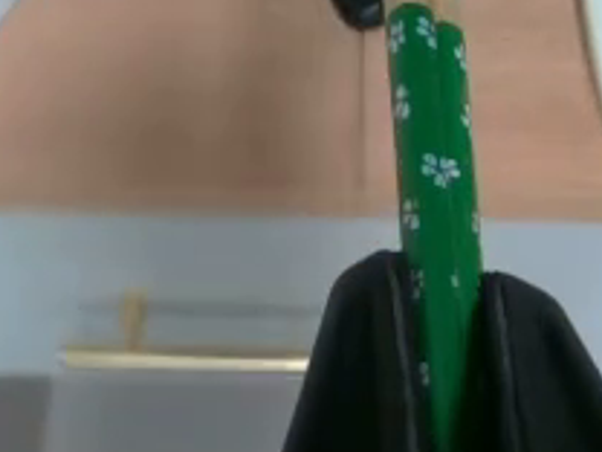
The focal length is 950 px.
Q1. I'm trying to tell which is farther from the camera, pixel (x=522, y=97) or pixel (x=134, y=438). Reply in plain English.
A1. pixel (x=134, y=438)

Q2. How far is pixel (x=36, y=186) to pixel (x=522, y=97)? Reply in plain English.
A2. Estimated: 14.9 cm.

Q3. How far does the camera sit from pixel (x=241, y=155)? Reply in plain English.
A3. 28.6 cm or so.

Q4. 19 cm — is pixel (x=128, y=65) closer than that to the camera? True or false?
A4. false

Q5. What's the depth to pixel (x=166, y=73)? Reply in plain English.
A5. About 30.2 cm from the camera.

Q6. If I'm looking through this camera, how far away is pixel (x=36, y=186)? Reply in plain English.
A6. Roughly 28.1 cm.

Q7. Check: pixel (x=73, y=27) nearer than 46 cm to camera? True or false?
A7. true

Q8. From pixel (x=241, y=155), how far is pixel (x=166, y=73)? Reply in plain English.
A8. Close to 3.9 cm.

